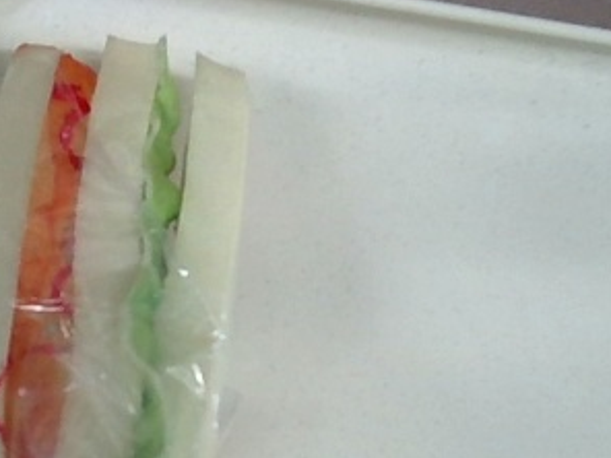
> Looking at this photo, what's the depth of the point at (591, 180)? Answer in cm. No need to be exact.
23 cm
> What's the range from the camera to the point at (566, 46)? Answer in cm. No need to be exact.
22 cm
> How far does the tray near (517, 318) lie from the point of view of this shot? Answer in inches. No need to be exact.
9 in
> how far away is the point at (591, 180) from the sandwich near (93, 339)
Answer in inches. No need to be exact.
6 in
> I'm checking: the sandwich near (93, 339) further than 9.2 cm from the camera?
Yes
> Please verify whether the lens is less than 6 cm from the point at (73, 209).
No
